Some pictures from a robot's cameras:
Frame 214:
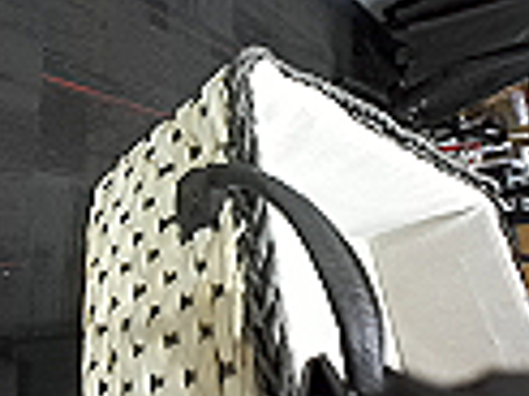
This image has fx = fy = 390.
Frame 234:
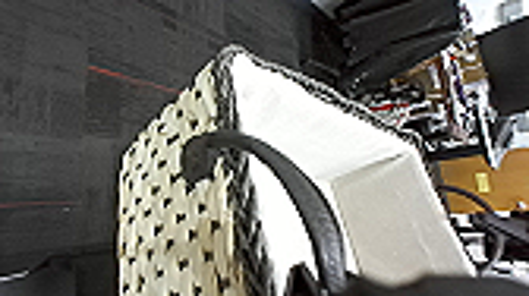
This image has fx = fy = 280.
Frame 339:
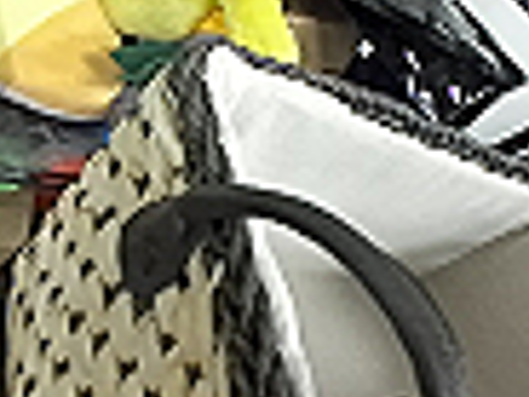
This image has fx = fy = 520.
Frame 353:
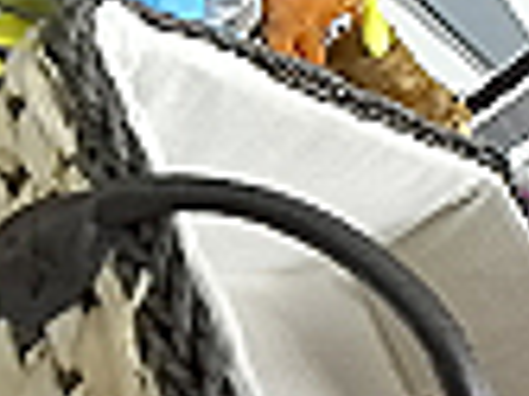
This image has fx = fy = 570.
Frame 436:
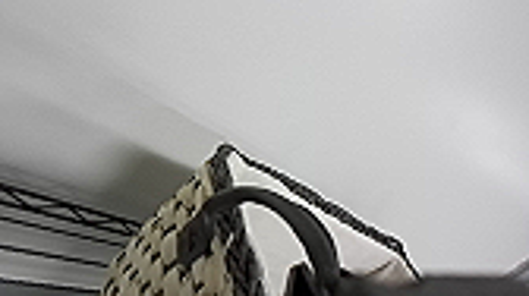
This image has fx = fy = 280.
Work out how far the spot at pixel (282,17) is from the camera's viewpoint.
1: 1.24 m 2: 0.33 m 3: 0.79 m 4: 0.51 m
2
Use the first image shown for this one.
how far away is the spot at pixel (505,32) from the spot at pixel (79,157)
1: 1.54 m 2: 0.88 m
1
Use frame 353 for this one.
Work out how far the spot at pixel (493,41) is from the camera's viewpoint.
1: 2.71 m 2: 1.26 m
2
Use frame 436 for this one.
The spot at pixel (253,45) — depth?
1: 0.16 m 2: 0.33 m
2
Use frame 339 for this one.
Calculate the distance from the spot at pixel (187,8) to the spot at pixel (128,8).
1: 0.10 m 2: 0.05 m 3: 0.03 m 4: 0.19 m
2
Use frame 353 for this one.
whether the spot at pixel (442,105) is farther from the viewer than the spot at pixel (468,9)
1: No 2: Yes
1
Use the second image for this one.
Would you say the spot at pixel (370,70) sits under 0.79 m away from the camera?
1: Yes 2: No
2
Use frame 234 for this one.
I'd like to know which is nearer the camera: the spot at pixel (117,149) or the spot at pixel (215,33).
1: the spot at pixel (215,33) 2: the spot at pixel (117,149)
2
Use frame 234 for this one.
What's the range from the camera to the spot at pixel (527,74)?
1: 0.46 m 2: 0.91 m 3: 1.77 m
3
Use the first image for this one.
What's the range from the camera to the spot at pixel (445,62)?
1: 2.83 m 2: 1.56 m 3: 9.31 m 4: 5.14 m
2
